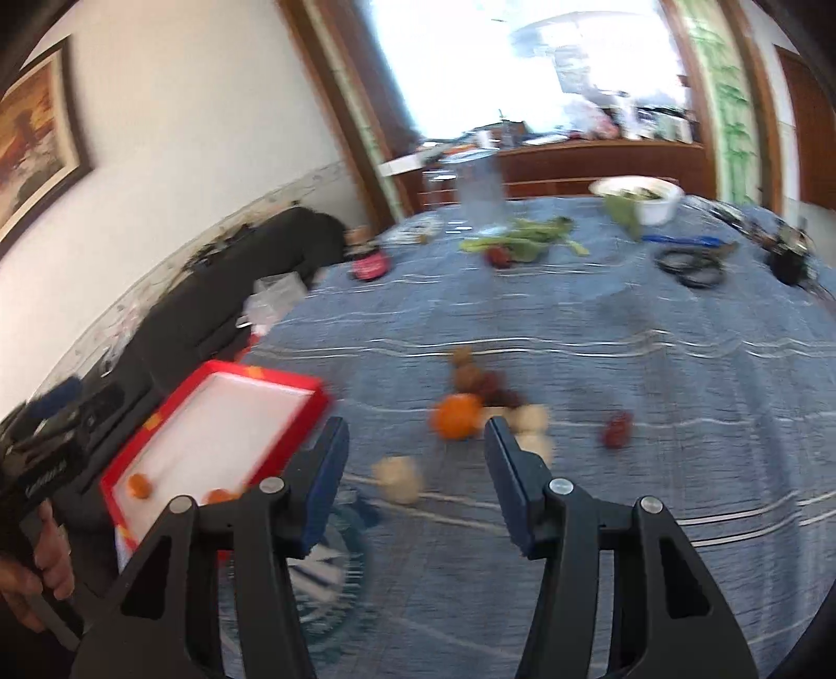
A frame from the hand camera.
Query: What horizontal direction, left or right, takes the white bowl at 651,213 to the orange at 454,418 in this picture?
Result: left
Query: Would a person carrying the white bowl at 651,213 over to the cloth at 379,590 have to move it toward the right or the left side of the photo?
Result: left
Query: Tell me whether the orange at 454,418 needs to go down or up in the image to reach the cloth at 379,590.
Result: down
Query: Which vertical direction in the image is the cloth at 379,590 from the white bowl at 651,213? Answer up or down.
Result: down
Query: which direction in depth does the cloth at 379,590 travel to get to the white bowl at 651,213: farther from the camera or closer to it?
Result: farther
Query: Given a maximum jaw aperture of 2 centimetres, is the orange at 454,418 too wide to be grasped between the jaws?
Result: yes
Query: Toward the white bowl at 651,213: does the orange at 454,418 go closer to the camera or farther from the camera?
Result: farther
